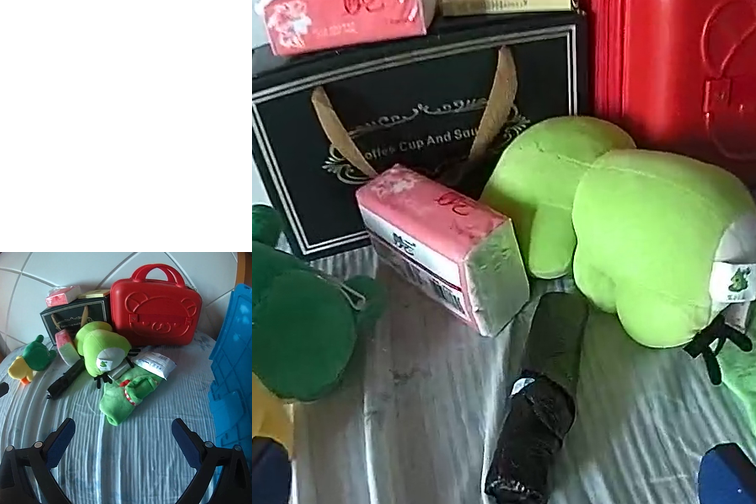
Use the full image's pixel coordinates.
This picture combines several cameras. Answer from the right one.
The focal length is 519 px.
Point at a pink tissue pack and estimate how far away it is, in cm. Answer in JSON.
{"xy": [444, 247], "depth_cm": 31.9}
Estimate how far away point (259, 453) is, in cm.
10.1
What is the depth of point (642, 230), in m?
0.303
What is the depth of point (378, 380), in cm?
35.2
